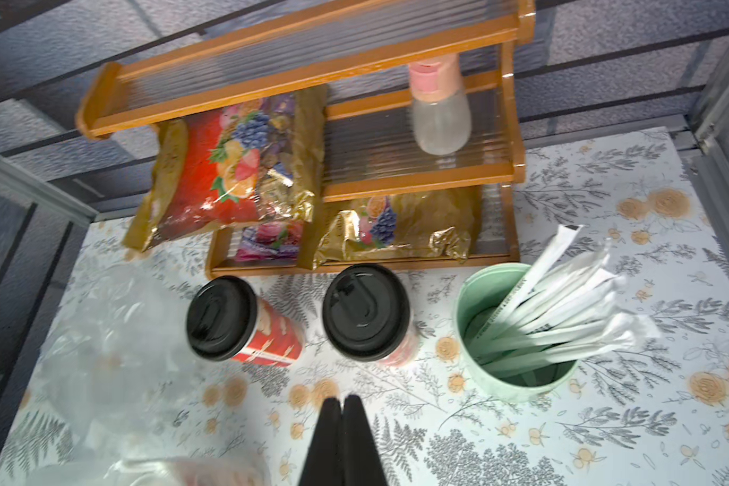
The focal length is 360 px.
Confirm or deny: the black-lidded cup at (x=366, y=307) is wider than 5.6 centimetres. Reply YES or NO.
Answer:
YES.
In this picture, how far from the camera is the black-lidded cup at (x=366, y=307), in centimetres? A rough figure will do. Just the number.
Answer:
34
